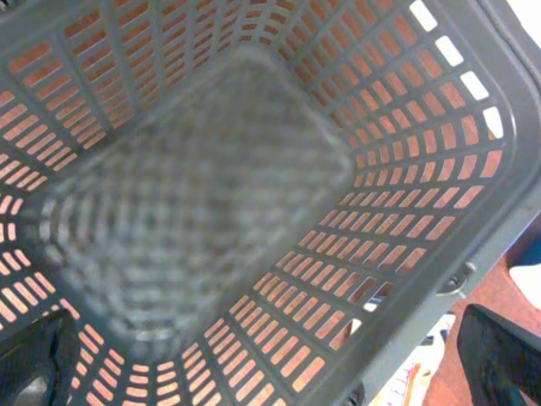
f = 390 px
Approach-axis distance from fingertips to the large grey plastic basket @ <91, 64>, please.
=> 22.4 cm
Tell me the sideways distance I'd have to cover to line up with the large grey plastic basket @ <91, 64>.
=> 13.2 cm to the left
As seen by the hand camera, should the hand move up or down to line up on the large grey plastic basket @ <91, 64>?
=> Up
